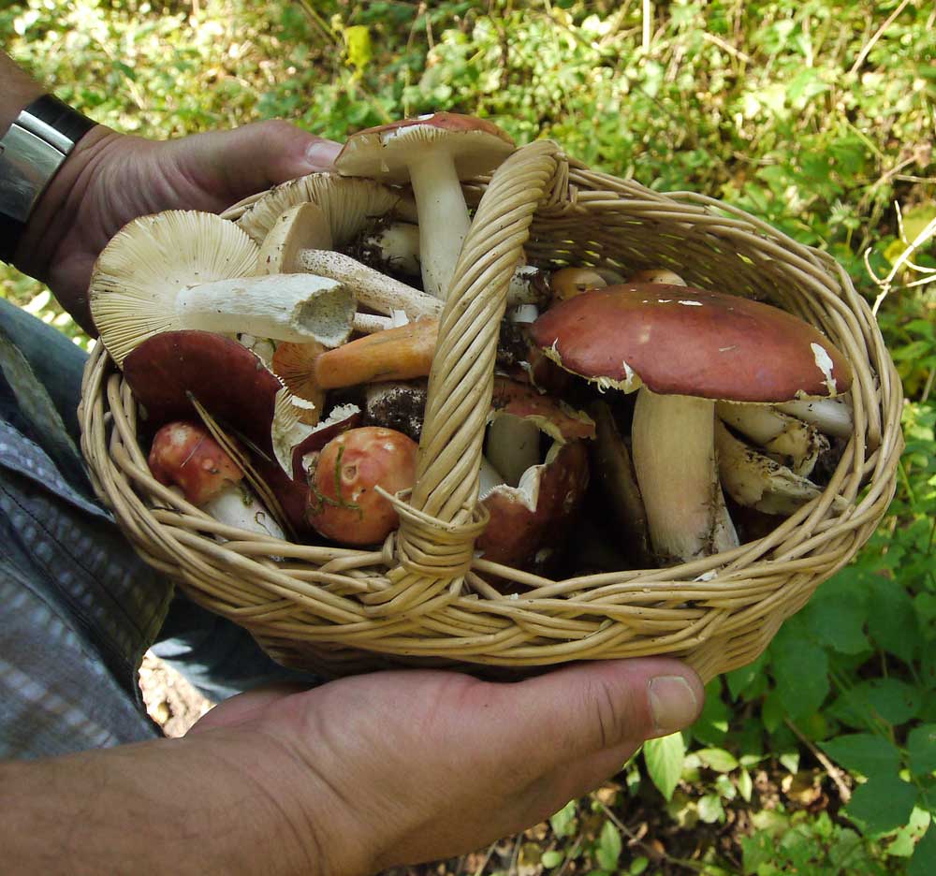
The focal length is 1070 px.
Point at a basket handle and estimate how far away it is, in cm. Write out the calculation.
Pixel: (465, 384)
Endpoints: (416, 601), (521, 148)
Size in the image = √((521 − 416)² + (601 − 148)²) = 465 px
True size ≈ 15.5 cm
Depth = focal length × true size / size in the image = 1070 × 15.5 / 465 = 35.7 cm
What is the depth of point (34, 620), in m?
0.38
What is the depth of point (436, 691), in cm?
36.3
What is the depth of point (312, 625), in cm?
36.2
